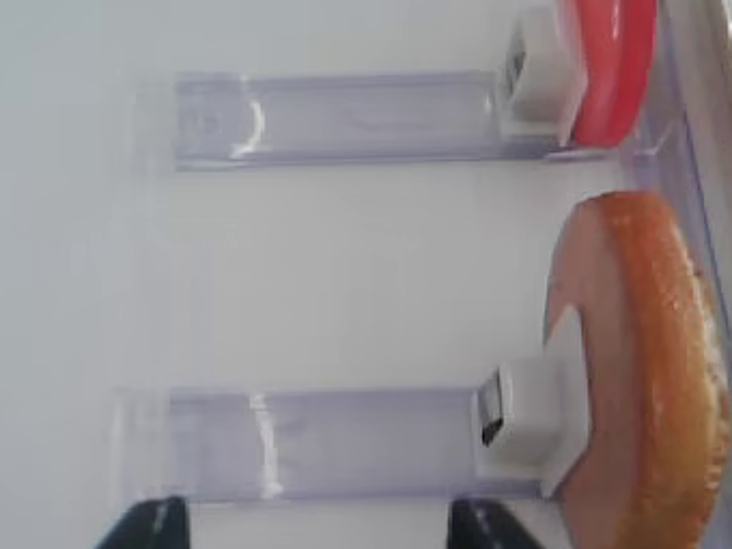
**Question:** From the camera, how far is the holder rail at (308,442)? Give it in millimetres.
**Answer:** Looks like 312 millimetres.

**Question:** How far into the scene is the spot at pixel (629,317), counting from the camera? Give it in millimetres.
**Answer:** Depth: 233 millimetres.

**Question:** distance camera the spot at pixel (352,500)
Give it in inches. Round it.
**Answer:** That's 12 inches.

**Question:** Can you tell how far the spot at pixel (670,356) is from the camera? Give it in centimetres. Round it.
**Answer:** About 22 centimetres from the camera.

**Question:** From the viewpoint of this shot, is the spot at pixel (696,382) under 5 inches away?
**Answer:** no

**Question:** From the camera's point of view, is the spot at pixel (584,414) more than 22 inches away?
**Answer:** no

